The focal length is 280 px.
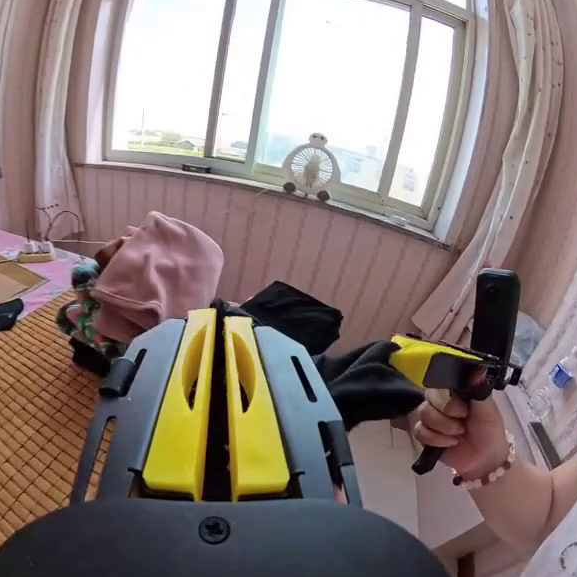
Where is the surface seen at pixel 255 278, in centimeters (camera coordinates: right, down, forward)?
(-20.7, -6.5, 179.1)

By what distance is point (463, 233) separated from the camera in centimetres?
150.7

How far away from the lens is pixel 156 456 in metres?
0.056

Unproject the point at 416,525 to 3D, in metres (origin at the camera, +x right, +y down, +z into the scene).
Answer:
(0.707, 1.115, 1.029)

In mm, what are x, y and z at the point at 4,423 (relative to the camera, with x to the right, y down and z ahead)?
(-673, 327, 393)

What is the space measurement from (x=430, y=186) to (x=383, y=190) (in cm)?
32.3

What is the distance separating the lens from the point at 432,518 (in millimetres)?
988

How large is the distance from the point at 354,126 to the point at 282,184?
1.889 feet

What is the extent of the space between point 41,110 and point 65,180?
0.564 metres

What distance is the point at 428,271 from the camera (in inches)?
63.92

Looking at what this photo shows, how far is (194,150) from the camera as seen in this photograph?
5.672 feet

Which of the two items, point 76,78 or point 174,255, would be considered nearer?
point 174,255

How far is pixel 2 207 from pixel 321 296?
236.4cm

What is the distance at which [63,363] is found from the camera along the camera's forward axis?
630 millimetres

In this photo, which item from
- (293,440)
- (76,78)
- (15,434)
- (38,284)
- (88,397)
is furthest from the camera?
(76,78)

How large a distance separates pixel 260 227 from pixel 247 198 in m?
0.187

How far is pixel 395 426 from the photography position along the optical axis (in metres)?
1.594

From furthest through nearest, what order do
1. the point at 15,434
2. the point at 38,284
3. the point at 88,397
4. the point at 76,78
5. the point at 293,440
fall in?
the point at 76,78 > the point at 38,284 > the point at 88,397 > the point at 15,434 > the point at 293,440

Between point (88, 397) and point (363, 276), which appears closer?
point (88, 397)

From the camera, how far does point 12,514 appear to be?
9.65 inches

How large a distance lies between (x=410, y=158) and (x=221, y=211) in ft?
4.035

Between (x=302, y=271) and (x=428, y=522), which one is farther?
(x=302, y=271)

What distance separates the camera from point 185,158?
1719 mm
